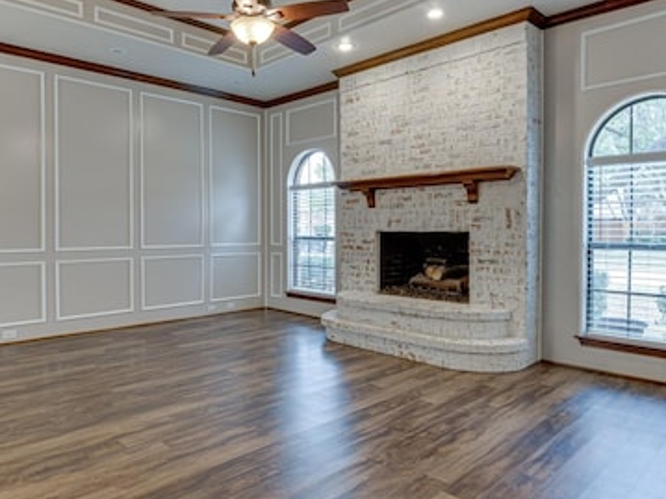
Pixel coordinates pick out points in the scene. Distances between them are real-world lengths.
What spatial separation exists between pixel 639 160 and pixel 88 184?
18.2 ft

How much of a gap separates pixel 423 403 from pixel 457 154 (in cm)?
252

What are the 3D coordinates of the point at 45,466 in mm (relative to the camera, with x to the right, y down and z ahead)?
(-1548, 1163, 2666)

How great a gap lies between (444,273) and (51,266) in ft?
14.4

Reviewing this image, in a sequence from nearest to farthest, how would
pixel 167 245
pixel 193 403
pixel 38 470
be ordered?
pixel 38 470, pixel 193 403, pixel 167 245

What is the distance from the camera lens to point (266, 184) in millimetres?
7768

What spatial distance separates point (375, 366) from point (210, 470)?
233 cm

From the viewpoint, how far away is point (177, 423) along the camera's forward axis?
3.30m

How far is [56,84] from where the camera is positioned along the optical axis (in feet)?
18.1

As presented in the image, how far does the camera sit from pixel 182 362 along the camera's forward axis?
4.74 m

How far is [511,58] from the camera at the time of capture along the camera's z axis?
4826 mm

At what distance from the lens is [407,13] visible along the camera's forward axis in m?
4.67

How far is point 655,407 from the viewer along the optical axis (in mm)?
3939

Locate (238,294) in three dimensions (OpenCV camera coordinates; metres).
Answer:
(-1.42, 0.65, 7.51)

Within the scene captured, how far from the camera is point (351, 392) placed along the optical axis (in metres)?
4.05

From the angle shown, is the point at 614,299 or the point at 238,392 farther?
the point at 614,299

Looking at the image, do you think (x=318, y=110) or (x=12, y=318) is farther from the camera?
(x=318, y=110)

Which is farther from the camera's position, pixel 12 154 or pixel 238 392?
pixel 12 154

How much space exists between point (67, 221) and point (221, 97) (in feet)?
9.10

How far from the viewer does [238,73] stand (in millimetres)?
6244

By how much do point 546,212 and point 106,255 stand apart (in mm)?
4835

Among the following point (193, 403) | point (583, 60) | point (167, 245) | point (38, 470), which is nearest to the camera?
point (38, 470)

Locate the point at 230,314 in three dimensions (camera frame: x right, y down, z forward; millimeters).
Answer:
(-1480, 919, 7268)
